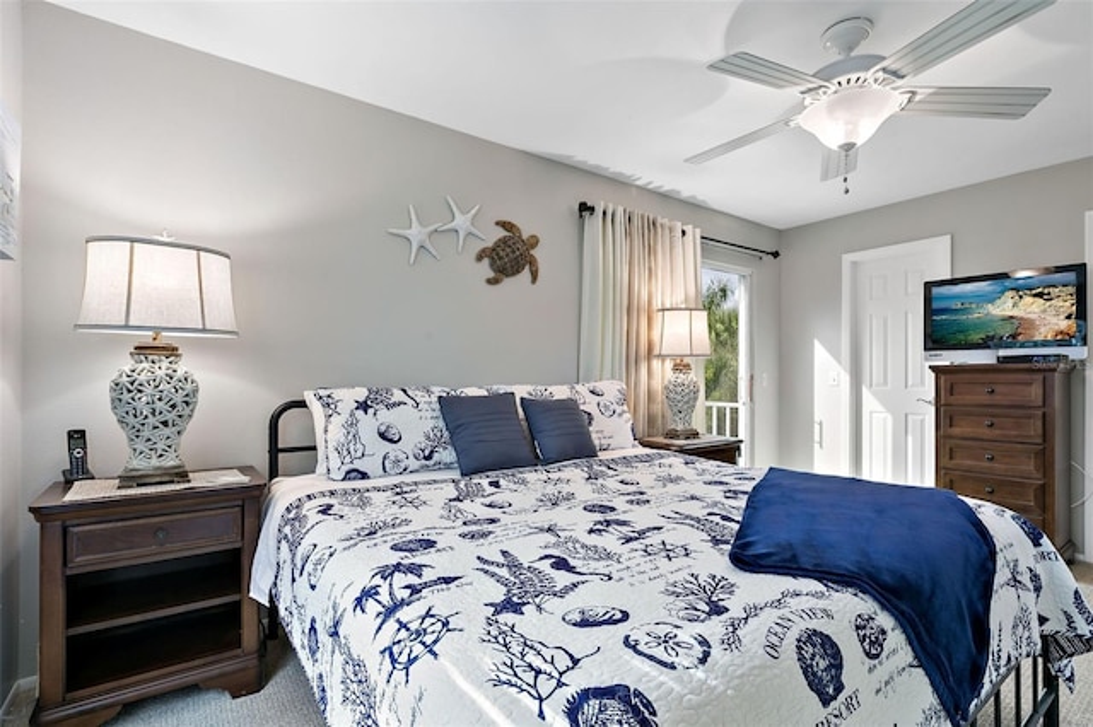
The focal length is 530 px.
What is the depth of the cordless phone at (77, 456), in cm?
191.1
